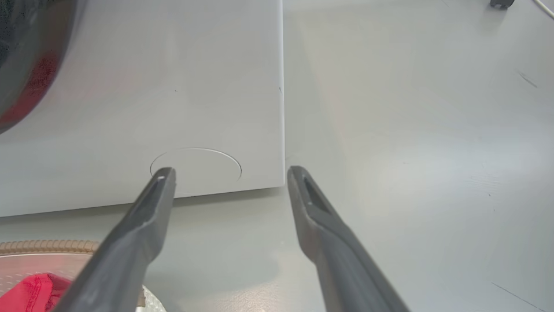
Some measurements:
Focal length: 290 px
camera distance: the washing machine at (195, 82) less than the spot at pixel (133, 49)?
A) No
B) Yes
A) No

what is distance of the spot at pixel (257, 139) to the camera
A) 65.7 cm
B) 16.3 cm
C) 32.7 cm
C) 32.7 cm

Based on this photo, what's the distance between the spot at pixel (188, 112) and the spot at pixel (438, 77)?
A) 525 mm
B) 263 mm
A) 525 mm

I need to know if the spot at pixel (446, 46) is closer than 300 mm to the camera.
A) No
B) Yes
A) No

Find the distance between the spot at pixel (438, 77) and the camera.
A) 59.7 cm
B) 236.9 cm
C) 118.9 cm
A) 59.7 cm

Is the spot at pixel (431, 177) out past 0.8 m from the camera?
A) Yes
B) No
B) No

